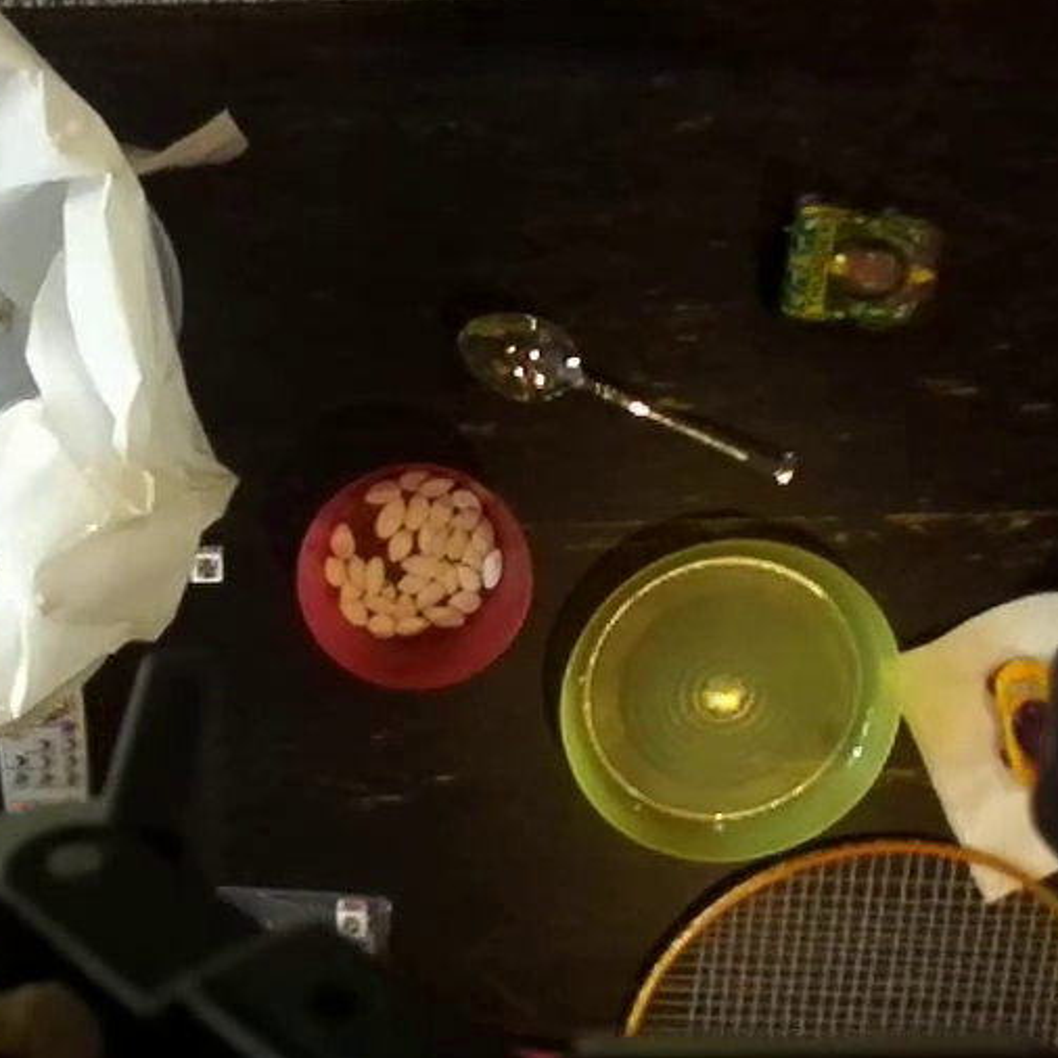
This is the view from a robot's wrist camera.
### So in this shot, is the light-green round plate at (730, 714) right or left of the red bowl at (425, 661)?
right

### From this view, does the light-green round plate at (730, 714) appear narrower than 0.4 metres?
yep

